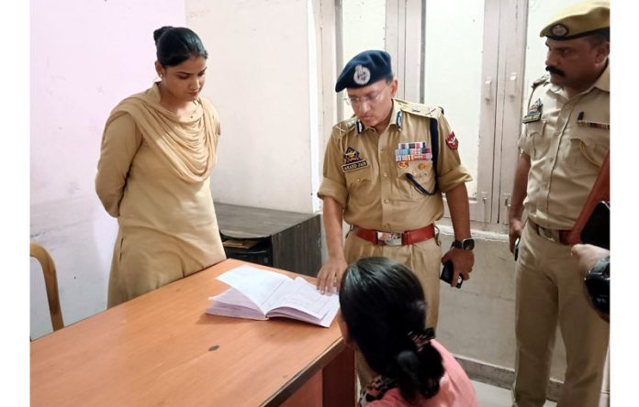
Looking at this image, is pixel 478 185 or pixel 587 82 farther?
pixel 478 185

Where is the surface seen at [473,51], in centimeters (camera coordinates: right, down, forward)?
(75, -75, 224)

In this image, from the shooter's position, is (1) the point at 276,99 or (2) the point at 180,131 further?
(1) the point at 276,99

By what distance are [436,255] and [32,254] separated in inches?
57.4

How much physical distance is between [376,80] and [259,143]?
1.54 meters

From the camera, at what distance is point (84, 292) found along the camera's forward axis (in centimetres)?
235

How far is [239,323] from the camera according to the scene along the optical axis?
4.28ft

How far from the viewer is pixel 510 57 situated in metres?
2.14

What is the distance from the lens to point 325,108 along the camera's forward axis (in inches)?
109

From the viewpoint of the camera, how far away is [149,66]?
255 centimetres

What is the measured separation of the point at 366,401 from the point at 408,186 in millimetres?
927

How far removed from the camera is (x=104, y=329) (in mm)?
1288

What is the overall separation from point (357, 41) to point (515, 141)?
1.06 meters

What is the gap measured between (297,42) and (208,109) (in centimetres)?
105

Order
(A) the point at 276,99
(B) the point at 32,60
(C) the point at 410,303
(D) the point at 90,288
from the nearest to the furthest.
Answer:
(C) the point at 410,303, (B) the point at 32,60, (D) the point at 90,288, (A) the point at 276,99

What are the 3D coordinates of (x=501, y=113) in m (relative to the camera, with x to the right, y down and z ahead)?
(0.88, -0.44, 2.20)

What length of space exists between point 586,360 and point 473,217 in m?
0.91

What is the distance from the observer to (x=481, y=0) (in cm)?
219

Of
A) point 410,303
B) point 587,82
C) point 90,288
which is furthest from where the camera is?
point 90,288

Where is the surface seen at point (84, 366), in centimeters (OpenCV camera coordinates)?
(-57, 39, 110)

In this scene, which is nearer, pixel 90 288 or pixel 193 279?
pixel 193 279

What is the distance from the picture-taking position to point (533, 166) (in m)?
1.70

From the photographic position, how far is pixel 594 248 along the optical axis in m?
0.90
